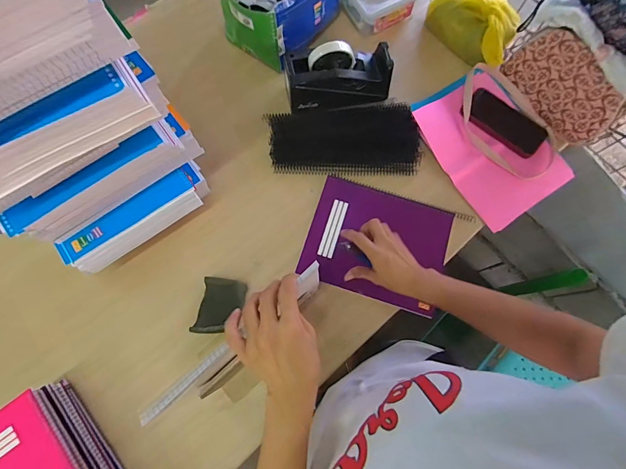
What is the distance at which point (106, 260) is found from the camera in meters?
0.52

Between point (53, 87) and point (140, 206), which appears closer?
point (53, 87)

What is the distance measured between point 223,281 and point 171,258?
0.13m

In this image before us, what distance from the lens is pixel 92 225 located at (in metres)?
0.51

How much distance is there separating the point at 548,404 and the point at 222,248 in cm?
55.2

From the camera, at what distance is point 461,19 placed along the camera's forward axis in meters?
0.70

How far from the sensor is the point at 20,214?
39.2cm

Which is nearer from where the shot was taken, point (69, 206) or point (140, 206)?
point (69, 206)

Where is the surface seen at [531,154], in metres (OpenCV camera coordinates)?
(0.442, -0.161, 0.687)

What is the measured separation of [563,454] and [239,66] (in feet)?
2.70

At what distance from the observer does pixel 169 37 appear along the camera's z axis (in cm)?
70.8

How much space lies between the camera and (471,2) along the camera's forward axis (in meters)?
0.67

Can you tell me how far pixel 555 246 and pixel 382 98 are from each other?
29.96 inches

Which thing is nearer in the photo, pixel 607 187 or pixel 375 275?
pixel 375 275

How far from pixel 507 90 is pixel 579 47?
0.15m

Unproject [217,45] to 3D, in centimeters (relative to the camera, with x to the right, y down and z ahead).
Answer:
(-20.7, -40.9, 73.6)

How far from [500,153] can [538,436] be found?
616mm

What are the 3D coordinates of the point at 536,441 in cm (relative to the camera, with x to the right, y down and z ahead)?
(13.0, 12.1, 19.8)

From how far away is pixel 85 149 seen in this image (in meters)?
0.39

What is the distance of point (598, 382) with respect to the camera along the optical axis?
0.22 meters

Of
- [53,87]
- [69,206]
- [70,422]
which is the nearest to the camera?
[53,87]

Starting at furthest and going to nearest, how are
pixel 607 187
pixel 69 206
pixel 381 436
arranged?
pixel 607 187, pixel 69 206, pixel 381 436

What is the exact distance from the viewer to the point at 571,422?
0.20 m
